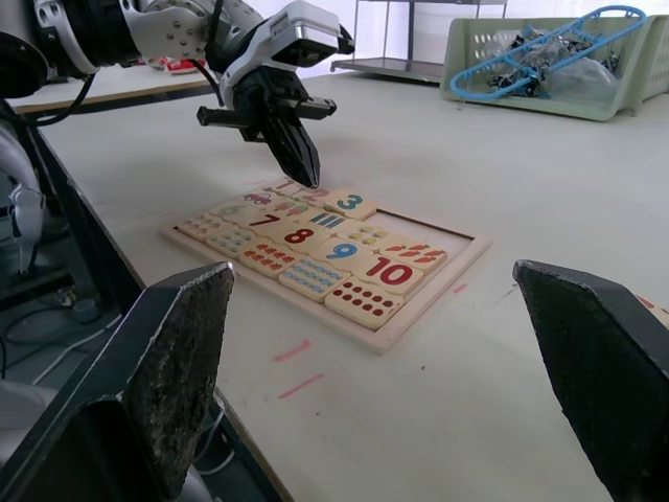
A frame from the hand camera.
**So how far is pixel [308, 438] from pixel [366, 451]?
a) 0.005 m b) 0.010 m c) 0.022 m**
c

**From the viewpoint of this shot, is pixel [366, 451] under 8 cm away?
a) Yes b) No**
b

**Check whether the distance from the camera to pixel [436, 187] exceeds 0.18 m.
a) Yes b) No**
a

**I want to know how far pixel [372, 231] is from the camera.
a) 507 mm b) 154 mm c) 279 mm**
c

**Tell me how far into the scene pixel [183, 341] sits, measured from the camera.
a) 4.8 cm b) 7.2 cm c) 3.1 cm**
b

